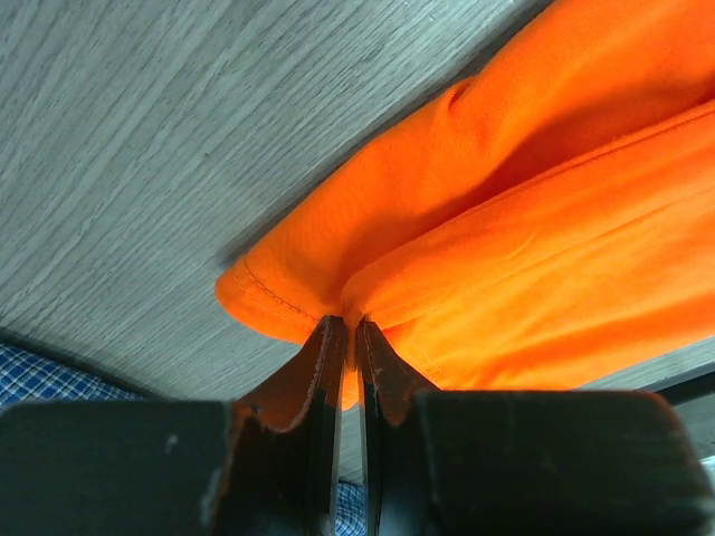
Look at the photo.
**Question:** In the actual world, the spot at (496,380) is how far from the spot at (463,315), in inches? No need to be exact.
**Answer:** 2 in

**Question:** In the actual world, the spot at (259,146) is how far from the spot at (16,192)?
1. 3 in 2. 2 in
**Answer:** 1

**Question:** In the actual world, the spot at (294,184) is how far from the spot at (585,108)?
1. 2 in 2. 3 in 3. 7 in
**Answer:** 2

**Question:** What's the distance to the spot at (541,191) from the camera position?
1. 5 in 2. 9 in 3. 17 in
**Answer:** 1

